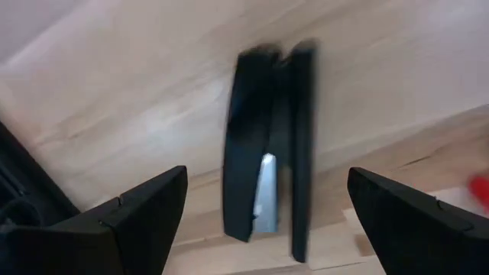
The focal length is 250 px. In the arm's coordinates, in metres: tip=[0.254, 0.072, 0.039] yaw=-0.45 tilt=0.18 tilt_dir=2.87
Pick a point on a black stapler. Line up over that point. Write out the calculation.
Black stapler: at (269, 133)
Where the gripper would land: (272, 162)
Offset right in the image: about -0.002 m
Offset up in the image: about 0.017 m
Image right, in the arm's axes = (cos(yaw), sin(yaw)) = (cos(-0.45), sin(-0.45)) = (0.900, -0.435)
Image up, in the arm's axes = (-sin(yaw), cos(yaw)) = (0.435, 0.900)
Move = offset right * image right + offset up * image up = -0.002 * (0.900, -0.435) + 0.017 * (0.435, 0.900) = (0.006, 0.016) m
New position = tip + move = (0.254, 0.072) + (0.006, 0.016) = (0.260, 0.088) m
Distance to move = sqrt(0.006^2 + 0.016^2) = 0.017 m
Lined up before the move (within 0.02 m)? 0.017 < 0.02, so yes
